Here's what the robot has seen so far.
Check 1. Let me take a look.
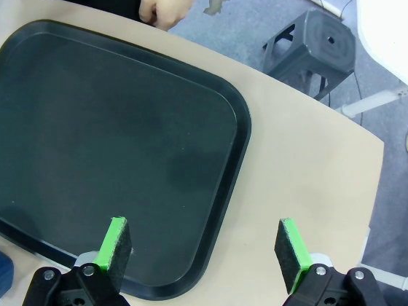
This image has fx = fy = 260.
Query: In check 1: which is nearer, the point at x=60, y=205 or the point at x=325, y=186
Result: point at x=60, y=205
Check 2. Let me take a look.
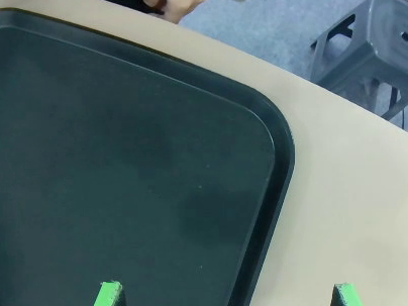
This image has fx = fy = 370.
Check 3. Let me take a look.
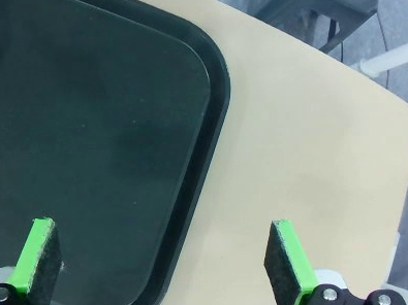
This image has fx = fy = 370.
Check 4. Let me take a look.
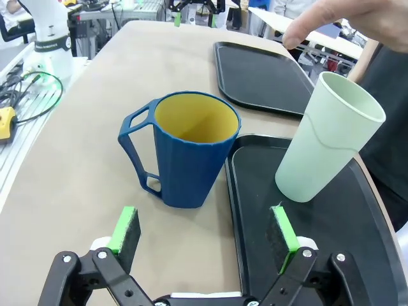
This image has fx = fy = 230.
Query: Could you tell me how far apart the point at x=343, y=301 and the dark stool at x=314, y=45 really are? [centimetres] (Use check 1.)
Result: 99.6
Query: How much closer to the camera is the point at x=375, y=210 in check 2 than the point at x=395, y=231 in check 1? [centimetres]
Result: 95.2
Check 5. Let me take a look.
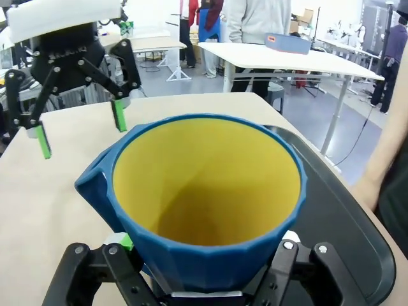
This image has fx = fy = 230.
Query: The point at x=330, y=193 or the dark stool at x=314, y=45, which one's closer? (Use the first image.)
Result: point at x=330, y=193
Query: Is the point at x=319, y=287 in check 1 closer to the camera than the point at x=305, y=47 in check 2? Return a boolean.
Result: True
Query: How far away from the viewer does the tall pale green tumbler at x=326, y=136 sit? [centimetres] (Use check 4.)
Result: 21.3
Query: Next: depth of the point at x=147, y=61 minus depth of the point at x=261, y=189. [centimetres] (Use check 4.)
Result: 20.1
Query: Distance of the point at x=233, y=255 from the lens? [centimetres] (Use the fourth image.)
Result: 23.5
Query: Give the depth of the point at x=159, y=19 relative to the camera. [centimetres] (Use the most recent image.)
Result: 308.3
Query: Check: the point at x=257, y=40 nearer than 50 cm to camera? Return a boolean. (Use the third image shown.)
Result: True
